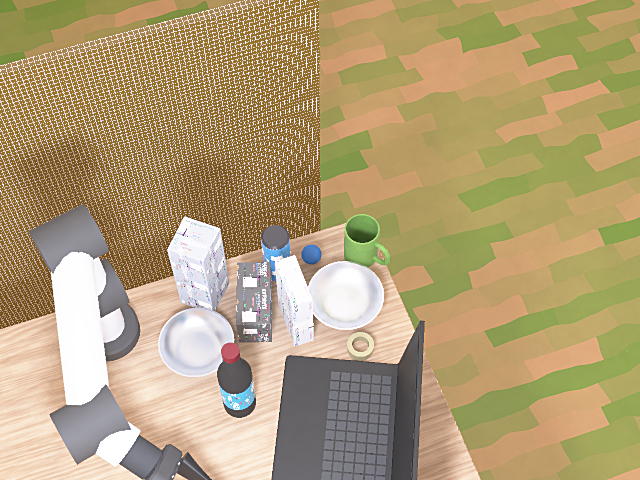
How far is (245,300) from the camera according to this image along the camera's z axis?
6.407ft

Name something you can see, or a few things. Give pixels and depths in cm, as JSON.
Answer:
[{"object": "box", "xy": [294, 300], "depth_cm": 184.9}]

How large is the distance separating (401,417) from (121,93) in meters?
0.815

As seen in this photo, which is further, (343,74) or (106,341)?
(343,74)

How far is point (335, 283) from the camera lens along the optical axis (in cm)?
205.3

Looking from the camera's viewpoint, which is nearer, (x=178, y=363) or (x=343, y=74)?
(x=178, y=363)

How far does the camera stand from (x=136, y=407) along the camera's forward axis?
6.343ft

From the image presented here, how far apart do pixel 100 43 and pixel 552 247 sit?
4.925 feet

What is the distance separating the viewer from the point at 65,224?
5.612 ft

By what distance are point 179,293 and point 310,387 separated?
0.308 meters

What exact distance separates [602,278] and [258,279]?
1.265m

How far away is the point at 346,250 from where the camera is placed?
6.715ft

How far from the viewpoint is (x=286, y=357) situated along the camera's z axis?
1.970 meters

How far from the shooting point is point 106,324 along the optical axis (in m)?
1.903

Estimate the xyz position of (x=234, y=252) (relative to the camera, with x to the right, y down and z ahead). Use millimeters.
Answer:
(-218, 32, 2694)

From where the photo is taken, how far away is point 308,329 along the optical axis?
1.949m

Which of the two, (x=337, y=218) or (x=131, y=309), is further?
(x=337, y=218)

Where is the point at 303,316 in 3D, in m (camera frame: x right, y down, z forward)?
(-0.030, 0.137, 1.895)
